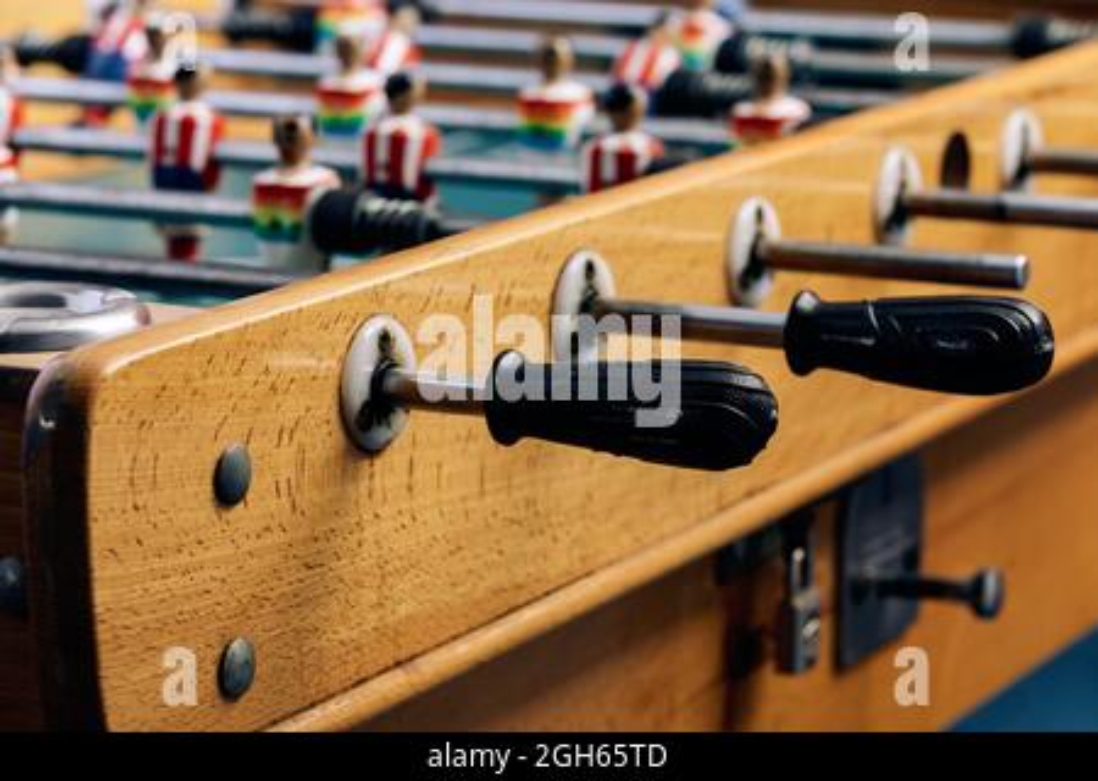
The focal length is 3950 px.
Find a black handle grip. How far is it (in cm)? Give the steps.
Pixel: (616, 406)
Edges: (489, 396), (777, 421)
Span in the image = √((777 − 489)² + (421 − 396)²) = 289 px
True span ≈ 11.5 cm
Depth = focal length × true span / span in the image = 3950 × 11.5 / 289 = 157.2 cm
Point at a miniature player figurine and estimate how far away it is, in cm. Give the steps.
Pixel: (186, 154)
Edges: (181, 259), (191, 64)
Span in the image = √((191 − 181)² + (259 − 64)²) = 195 px
True span ≈ 10.9 cm
Depth = focal length × true span / span in the image = 3950 × 10.9 / 195 = 220.8 cm
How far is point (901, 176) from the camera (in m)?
2.01
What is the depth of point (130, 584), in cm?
154.8
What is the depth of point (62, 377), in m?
1.53
